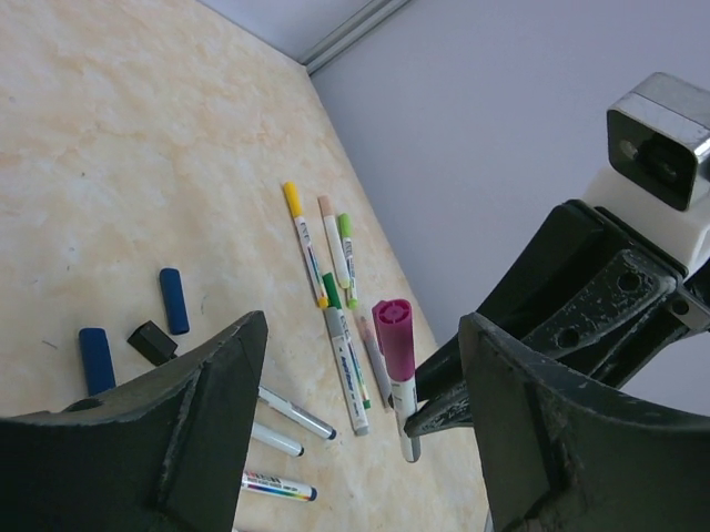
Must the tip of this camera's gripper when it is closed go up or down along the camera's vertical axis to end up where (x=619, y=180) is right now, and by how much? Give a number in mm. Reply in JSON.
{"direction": "up", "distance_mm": 58}

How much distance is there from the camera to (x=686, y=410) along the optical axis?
609 millimetres

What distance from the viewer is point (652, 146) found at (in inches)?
6.40

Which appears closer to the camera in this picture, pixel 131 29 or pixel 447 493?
pixel 131 29

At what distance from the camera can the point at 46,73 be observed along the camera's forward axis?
10.63 inches

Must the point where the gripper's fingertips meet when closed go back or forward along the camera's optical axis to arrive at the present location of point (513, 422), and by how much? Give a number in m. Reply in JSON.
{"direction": "back", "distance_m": 0.054}

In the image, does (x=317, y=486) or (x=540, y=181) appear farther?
(x=540, y=181)

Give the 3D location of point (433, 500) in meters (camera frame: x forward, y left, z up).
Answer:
(0.453, -0.076, -0.246)

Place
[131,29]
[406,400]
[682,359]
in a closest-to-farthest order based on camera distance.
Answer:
1. [406,400]
2. [131,29]
3. [682,359]

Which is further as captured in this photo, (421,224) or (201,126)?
(421,224)

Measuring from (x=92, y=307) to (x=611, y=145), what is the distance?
26.6cm

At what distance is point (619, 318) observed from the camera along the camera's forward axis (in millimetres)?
172

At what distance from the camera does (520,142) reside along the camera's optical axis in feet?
2.127

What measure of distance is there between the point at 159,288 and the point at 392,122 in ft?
1.777

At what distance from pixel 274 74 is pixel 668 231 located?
0.536m

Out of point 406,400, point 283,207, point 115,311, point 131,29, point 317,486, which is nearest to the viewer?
point 406,400

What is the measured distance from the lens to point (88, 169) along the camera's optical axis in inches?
10.47

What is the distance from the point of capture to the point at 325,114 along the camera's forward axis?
700 millimetres

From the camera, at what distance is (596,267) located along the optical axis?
0.192 m

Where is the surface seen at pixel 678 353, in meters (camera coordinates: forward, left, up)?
(0.608, -0.451, -0.123)

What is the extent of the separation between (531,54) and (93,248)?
0.633 m

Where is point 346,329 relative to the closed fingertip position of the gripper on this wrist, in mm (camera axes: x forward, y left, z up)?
(284, 15, -44)

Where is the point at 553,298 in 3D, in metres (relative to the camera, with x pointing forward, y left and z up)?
(0.202, -0.090, -0.015)

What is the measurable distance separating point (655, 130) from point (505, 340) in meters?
0.108

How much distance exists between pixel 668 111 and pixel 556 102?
1.740ft

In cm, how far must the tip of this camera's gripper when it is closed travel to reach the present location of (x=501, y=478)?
6.5

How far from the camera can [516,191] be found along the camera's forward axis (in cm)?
65.8
